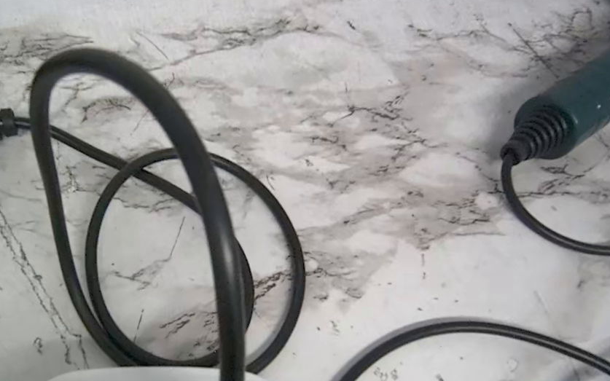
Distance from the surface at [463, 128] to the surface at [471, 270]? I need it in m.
0.087 m
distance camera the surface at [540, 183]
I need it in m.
0.291 m
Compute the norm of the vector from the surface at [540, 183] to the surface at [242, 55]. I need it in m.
0.171 m
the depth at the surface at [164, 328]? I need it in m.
0.182 m
